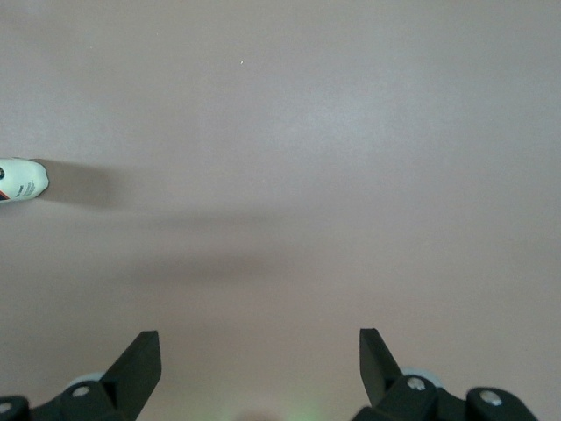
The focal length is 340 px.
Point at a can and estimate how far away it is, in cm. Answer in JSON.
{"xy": [18, 181], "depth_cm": 53.3}
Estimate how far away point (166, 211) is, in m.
0.63
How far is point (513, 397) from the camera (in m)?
0.10
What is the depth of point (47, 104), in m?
0.60
